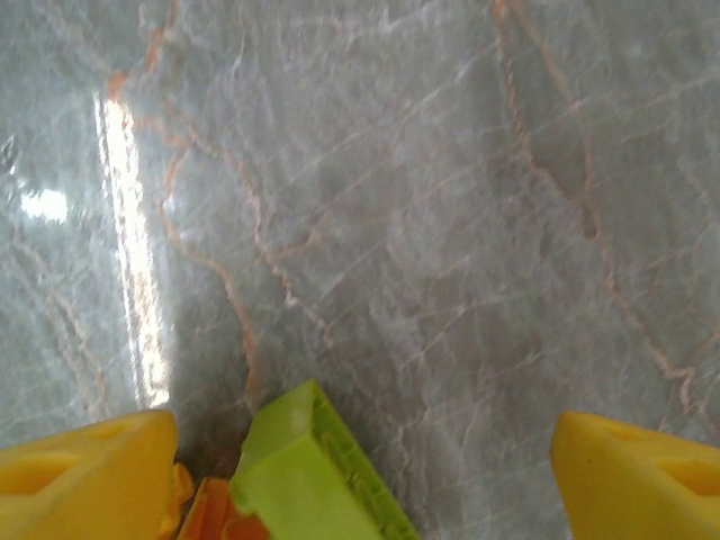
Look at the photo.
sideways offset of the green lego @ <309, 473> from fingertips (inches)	left: 0.5
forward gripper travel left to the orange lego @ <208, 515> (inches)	0.2
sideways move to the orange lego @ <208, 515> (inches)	left: 1.6
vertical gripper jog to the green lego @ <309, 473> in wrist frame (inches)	down: 0.3
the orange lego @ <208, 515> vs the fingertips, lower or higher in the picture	lower
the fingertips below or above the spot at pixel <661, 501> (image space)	above
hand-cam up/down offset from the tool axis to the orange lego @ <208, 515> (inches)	down: 1.4
